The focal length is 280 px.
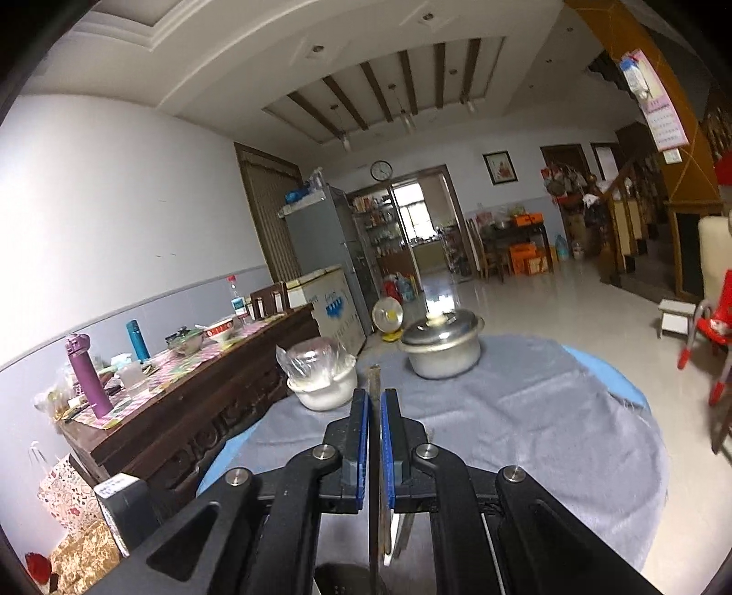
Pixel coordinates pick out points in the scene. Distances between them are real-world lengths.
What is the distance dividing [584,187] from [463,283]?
10.157ft

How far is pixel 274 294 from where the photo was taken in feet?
5.259

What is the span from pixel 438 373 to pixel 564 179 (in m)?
5.114

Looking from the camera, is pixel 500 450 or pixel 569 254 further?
pixel 569 254

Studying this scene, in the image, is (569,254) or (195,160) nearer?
(195,160)

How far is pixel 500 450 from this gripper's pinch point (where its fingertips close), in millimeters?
340

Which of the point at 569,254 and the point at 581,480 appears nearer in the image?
the point at 581,480

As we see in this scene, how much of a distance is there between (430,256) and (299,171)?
8.986 ft

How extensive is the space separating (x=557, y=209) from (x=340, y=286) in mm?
4026

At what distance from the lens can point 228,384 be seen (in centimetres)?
64.9

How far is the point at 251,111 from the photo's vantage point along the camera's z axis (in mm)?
2012

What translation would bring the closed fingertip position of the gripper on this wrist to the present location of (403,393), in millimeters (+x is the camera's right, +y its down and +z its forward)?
(73, 127, 503)

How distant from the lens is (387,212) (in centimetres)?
467.0

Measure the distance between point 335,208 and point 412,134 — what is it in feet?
8.031

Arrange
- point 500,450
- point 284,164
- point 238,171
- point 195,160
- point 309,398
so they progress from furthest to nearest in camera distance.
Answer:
point 284,164, point 238,171, point 195,160, point 309,398, point 500,450

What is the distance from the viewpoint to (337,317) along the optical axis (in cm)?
239.7

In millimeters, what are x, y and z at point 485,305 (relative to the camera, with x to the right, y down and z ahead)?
(1289, -195, 2995)

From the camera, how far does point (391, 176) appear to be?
434.2 cm

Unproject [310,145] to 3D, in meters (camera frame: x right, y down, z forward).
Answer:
(-0.875, -2.581, 3.437)

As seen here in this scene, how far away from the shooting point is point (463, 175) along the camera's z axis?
13.364 feet

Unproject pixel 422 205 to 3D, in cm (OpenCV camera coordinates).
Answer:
(91.8, -206.8, 461.6)

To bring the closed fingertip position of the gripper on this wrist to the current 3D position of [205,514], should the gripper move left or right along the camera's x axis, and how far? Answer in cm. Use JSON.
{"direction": "left", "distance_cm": 4.6}

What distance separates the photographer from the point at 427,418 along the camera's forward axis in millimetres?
512

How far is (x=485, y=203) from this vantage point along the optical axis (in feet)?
13.549

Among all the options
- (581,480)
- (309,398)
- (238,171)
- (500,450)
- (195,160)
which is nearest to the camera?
(581,480)

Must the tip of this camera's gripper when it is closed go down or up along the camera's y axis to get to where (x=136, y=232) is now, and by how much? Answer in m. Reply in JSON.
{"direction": "up", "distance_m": 0.600}

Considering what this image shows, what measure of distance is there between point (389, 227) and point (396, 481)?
4.982 metres
